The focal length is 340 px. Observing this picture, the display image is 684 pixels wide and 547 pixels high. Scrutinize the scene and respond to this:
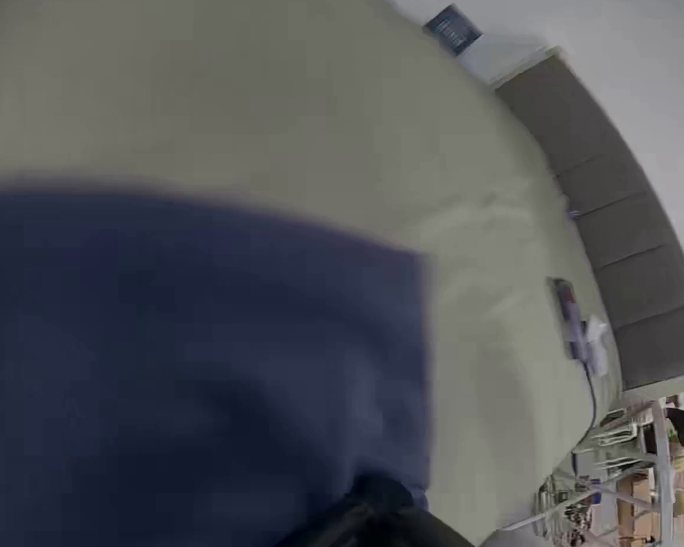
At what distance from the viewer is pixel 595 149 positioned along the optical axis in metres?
0.76

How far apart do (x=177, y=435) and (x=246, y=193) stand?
0.10m

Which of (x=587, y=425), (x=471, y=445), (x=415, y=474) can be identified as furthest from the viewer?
(x=587, y=425)

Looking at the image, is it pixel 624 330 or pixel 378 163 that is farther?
pixel 624 330

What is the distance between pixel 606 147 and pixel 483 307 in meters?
0.89

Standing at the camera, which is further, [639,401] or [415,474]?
[639,401]

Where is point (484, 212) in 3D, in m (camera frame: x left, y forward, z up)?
(-0.158, 0.357, 0.074)

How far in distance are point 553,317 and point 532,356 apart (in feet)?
0.48

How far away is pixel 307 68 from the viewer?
0.24 m

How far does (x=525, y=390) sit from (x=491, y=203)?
0.762 feet

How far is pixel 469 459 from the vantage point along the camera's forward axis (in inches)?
7.43

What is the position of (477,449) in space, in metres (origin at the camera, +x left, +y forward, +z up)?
(-0.094, 0.197, -0.121)

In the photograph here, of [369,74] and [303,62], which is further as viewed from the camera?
[369,74]

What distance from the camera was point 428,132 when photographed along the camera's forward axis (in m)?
0.34

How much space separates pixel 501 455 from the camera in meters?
0.21

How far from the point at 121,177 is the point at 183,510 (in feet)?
0.40

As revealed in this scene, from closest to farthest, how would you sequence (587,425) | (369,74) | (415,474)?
(415,474) → (369,74) → (587,425)

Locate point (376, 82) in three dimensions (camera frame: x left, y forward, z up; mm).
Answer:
(-29, 312, 197)

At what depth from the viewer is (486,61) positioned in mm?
1040

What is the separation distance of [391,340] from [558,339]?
0.37 meters

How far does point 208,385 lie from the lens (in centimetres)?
10.9

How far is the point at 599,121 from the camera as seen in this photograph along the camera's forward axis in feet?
2.49

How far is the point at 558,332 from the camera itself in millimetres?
422
